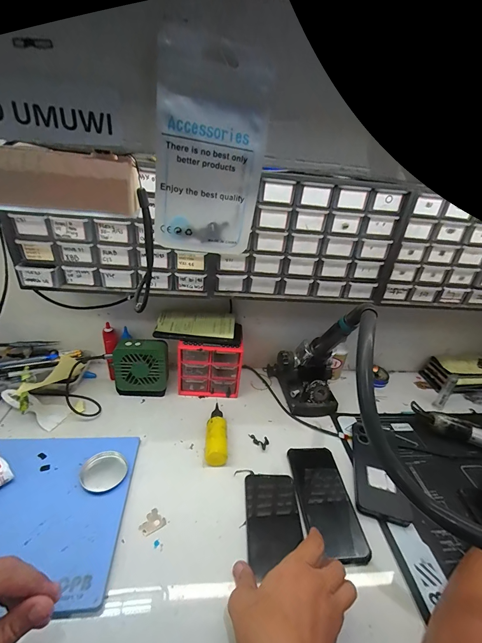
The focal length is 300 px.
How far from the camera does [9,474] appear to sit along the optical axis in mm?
420

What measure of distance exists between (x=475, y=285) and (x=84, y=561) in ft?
2.350

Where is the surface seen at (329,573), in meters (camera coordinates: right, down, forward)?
(0.095, 0.268, 0.319)

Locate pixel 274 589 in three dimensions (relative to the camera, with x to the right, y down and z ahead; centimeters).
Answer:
(3.2, 25.8, 28.8)

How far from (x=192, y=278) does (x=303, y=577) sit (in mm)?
395

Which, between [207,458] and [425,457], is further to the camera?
[425,457]

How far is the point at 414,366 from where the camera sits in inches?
30.19

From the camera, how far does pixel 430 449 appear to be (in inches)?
21.91

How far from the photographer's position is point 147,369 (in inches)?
22.56

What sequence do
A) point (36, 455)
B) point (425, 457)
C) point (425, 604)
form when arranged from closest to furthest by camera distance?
1. point (425, 604)
2. point (36, 455)
3. point (425, 457)

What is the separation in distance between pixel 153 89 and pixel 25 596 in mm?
404

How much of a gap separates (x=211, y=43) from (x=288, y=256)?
302mm

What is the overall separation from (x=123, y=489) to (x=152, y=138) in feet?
1.442

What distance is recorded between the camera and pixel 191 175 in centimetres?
23.0

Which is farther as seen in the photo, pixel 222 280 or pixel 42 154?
pixel 222 280

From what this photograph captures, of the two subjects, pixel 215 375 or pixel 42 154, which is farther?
pixel 215 375

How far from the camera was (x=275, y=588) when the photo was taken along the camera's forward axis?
288 mm

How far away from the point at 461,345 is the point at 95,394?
0.855m

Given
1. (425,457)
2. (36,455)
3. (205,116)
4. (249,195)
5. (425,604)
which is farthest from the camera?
(425,457)

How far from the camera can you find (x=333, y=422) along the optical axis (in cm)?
58.9

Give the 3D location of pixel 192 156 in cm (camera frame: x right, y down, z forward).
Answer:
(-3.6, -12.4, 22.5)

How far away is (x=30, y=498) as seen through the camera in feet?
1.343

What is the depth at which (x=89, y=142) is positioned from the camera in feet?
0.765
